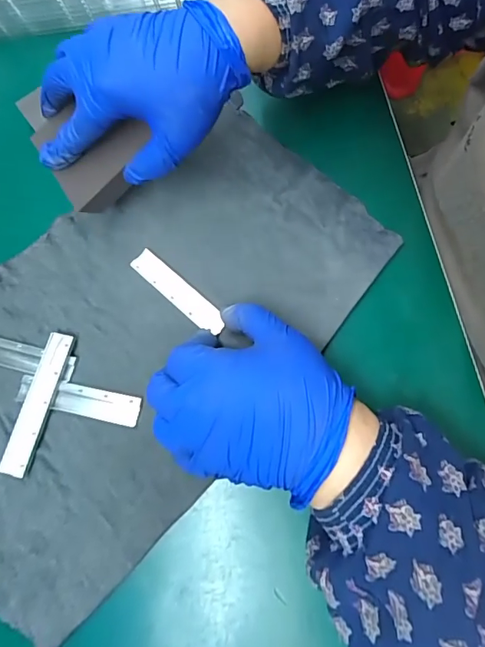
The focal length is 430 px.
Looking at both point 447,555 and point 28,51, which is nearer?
point 447,555

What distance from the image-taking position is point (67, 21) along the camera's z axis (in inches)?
13.85

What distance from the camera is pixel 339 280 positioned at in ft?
0.997

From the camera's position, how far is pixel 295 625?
0.958 ft

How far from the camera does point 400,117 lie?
3.784 ft

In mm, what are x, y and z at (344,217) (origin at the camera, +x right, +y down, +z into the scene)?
(77, -84, 311)

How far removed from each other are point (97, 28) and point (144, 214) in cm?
13.5

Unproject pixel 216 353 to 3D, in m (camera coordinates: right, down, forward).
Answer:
(-0.014, 0.010, 0.259)

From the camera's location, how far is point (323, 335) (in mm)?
301

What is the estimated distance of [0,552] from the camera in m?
0.312

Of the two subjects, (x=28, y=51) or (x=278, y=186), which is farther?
(x=28, y=51)

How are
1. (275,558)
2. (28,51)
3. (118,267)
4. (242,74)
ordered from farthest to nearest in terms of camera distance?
(28,51)
(118,267)
(275,558)
(242,74)

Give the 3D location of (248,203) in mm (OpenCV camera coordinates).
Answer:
(5, -96, 319)

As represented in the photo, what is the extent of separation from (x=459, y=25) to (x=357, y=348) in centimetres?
24.0

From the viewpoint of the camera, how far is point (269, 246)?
31.7cm

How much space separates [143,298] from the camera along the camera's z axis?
0.321m

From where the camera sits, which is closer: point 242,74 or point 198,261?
point 242,74

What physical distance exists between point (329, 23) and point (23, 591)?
376 millimetres

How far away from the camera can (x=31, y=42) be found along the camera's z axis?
37.6 cm

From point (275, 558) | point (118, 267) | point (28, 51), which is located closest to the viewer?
point (275, 558)

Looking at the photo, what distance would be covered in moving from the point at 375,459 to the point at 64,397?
199mm

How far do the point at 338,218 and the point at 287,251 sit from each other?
0.153 feet

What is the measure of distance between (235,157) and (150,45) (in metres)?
0.125
